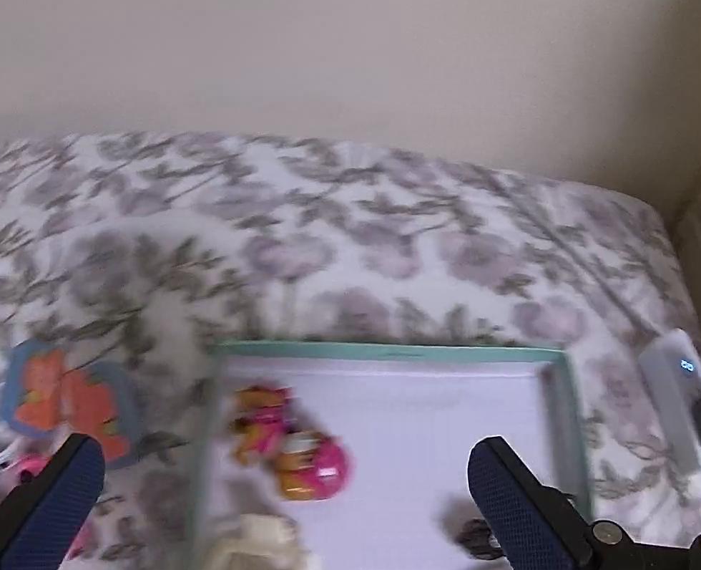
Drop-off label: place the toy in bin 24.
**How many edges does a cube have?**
A cube has twelve edges.

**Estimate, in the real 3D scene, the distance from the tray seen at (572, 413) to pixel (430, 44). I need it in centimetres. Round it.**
33 cm.

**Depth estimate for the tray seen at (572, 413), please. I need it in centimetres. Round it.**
25 cm.

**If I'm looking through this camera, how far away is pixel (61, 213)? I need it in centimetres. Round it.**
36 cm.

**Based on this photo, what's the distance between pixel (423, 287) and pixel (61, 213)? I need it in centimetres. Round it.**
34 cm.

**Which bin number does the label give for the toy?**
Bin 24

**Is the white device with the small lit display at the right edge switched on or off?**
Switched on

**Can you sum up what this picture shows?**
A robot gripper's dark fingers reach over a shallow green-rimmed tray holding small colourful toys, set on a floral-patterned cloth with more items around it.

